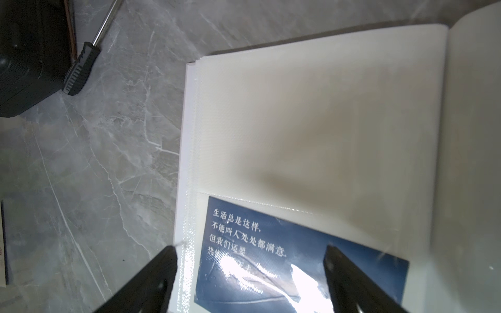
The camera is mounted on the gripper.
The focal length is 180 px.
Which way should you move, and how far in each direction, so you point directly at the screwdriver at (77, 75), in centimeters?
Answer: 23.1 centimeters left, 7.3 centimeters up
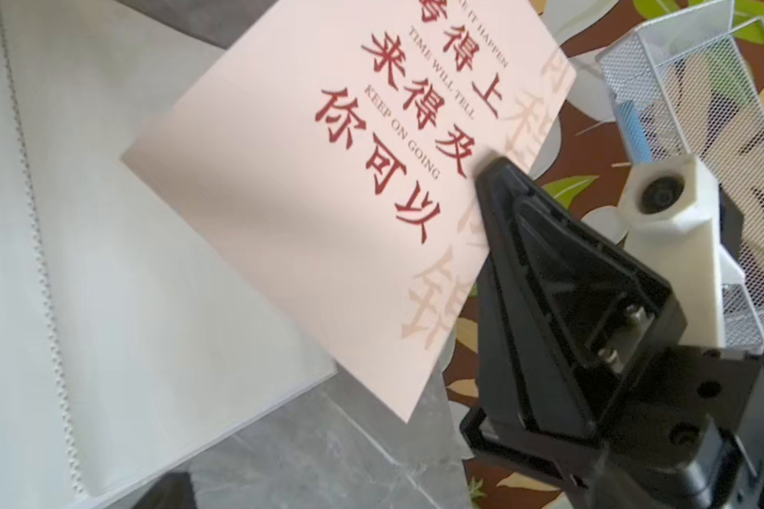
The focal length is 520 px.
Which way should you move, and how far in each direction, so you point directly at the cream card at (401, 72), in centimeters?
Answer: 0.3 centimeters right, 5.4 centimeters up
